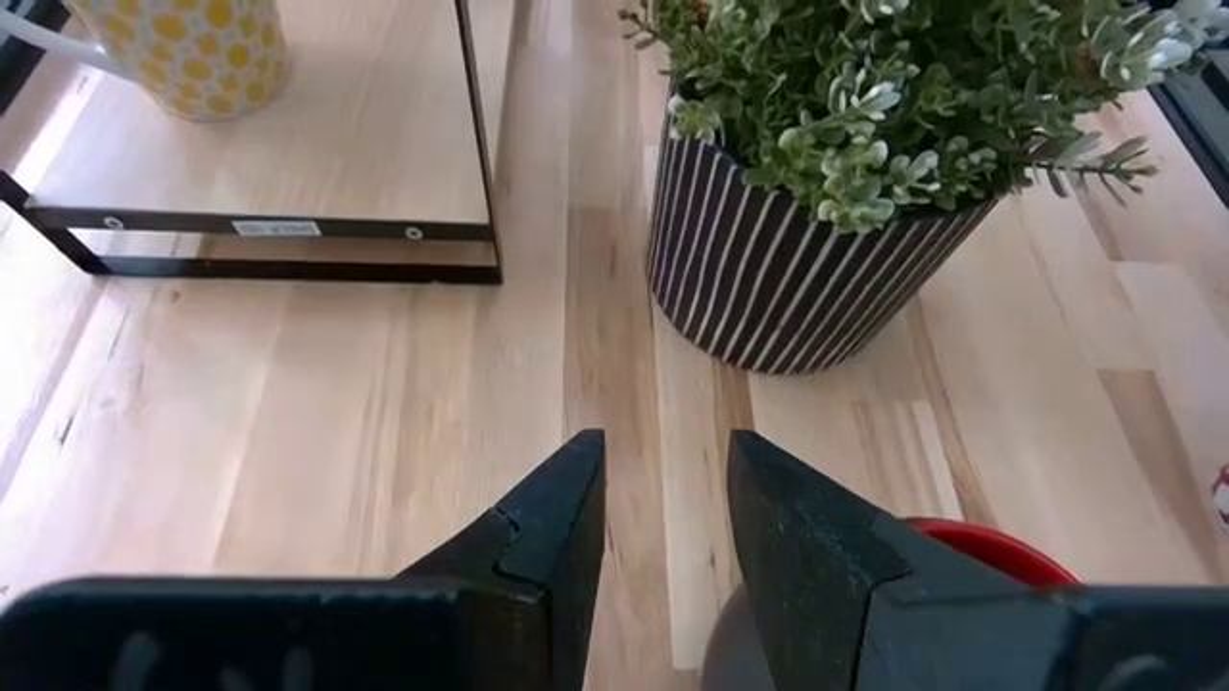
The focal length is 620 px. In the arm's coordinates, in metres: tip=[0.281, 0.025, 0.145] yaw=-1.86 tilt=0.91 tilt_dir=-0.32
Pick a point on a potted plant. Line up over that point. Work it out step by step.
Potted plant: pixel (872, 112)
Spot straight below the gripper: (629, 614)
Offset right in the image ≈ 0.055 m
Offset up in the image ≈ 0.093 m
Image right, in the arm's axes = (cos(yaw), sin(yaw)) = (cos(-1.86), sin(-1.86)) = (-0.285, -0.958)
Image up, in the arm's axes = (-sin(yaw), cos(yaw)) = (0.958, -0.285)
Move = offset right * image right + offset up * image up = 0.055 * (-0.285, -0.958) + 0.093 * (0.958, -0.285) = (0.073, -0.079) m
Target = tip + move = (0.281, 0.025) + (0.073, -0.079) = (0.354, -0.054) m
Length of the move = sqrt(0.073^2 + (-0.079)^2) = 0.108 m
Lined up before the move (within 0.02 m)? 0.108 >= 0.02, so no
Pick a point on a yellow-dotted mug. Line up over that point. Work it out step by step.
Yellow-dotted mug: pixel (198, 48)
Spot straight below the gripper: (629, 614)
Offset right in the image ≈ -0.190 m
Offset up in the image ≈ 0.211 m
Image right, in the arm's axes = (cos(yaw), sin(yaw)) = (cos(-1.86), sin(-1.86)) = (-0.285, -0.958)
Image up, in the arm's axes = (-sin(yaw), cos(yaw)) = (0.958, -0.285)
Move = offset right * image right + offset up * image up = -0.190 * (-0.285, -0.958) + 0.211 * (0.958, -0.285) = (0.256, 0.122) m
Target = tip + move = (0.281, 0.025) + (0.256, 0.122) = (0.537, 0.147) m
Length of the move = sqrt(0.256^2 + 0.122^2) = 0.284 m
Lined up before the move (within 0.02 m)? 0.284 >= 0.02, so no
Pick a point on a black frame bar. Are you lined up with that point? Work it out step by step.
Black frame bar: pixel (52, 219)
Spot straight below the gripper: (629, 614)
Offset right in the image ≈ -0.254 m
Offset up in the image ≈ 0.150 m
Image right, in the arm's axes = (cos(yaw), sin(yaw)) = (cos(-1.86), sin(-1.86)) = (-0.285, -0.958)
Image up, in the arm's axes = (-sin(yaw), cos(yaw)) = (0.958, -0.285)
Move = offset right * image right + offset up * image up = -0.254 * (-0.285, -0.958) + 0.150 * (0.958, -0.285) = (0.216, 0.201) m
Target = tip + move = (0.281, 0.025) + (0.216, 0.201) = (0.497, 0.226) m
Length of the move = sqrt(0.216^2 + 0.201^2) = 0.295 m
Lined up (within 0.02 m)? 0.295 >= 0.02, so no
